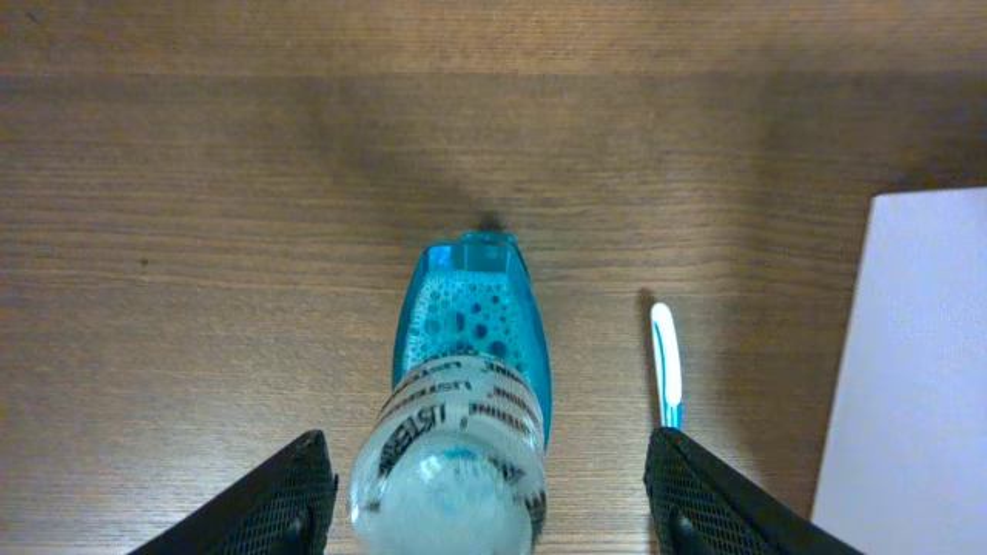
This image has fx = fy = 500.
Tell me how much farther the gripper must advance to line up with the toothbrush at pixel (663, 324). The toothbrush at pixel (663, 324) is 13.6 cm ahead.
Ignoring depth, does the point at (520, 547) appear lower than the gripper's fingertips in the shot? Yes.
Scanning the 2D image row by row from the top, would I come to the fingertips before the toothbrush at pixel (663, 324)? No.
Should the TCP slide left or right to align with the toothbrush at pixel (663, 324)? Easy: right.
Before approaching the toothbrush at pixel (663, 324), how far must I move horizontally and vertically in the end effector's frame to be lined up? Shift 8.2 cm to the right and 5.4 cm down.
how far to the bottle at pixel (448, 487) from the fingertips About 1.6 cm from the bottle at pixel (448, 487).
